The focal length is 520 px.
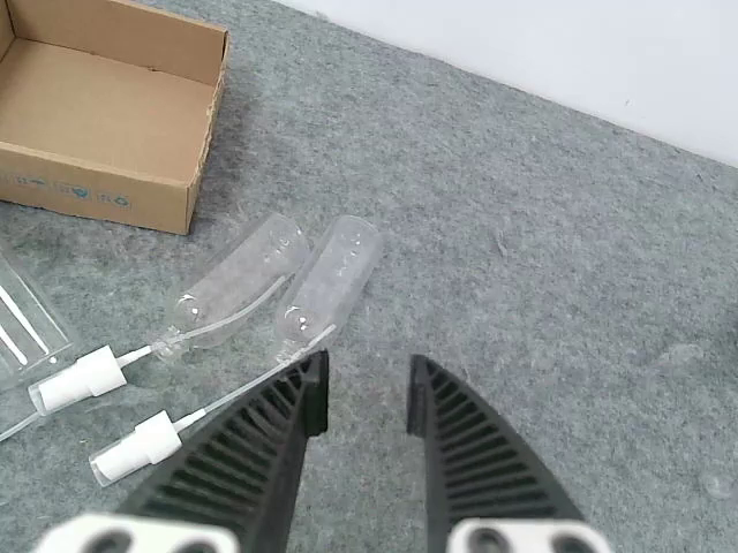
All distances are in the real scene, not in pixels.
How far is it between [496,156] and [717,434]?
0.280 m

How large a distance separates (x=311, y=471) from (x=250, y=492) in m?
0.223

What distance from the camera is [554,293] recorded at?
0.404 metres

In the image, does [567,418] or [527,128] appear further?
[527,128]

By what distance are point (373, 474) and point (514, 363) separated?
128 millimetres

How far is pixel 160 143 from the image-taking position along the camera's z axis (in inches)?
14.81

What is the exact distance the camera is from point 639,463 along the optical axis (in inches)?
13.90

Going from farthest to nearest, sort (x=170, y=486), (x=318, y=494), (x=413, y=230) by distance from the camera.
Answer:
1. (x=413, y=230)
2. (x=318, y=494)
3. (x=170, y=486)

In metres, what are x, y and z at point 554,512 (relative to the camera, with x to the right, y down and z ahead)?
(0.027, 0.036, 0.081)

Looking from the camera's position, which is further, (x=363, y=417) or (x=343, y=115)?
(x=343, y=115)

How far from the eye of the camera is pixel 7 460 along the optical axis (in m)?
0.262

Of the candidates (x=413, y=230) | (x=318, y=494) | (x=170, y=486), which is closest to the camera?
(x=170, y=486)

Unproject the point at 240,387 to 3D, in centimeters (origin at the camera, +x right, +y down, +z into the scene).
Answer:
(-8.2, 6.5, 30.7)

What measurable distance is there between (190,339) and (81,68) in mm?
238

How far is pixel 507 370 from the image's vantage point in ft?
1.180

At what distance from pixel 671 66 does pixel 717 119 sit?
0.303 ft

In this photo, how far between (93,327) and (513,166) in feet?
1.160

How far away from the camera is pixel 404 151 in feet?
1.441

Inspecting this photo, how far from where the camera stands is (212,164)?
380 mm

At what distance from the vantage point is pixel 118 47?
0.395 m

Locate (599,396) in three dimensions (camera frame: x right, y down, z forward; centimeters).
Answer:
(15.5, 8.5, 36.9)

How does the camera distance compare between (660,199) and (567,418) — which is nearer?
(567,418)

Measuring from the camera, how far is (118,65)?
0.403m
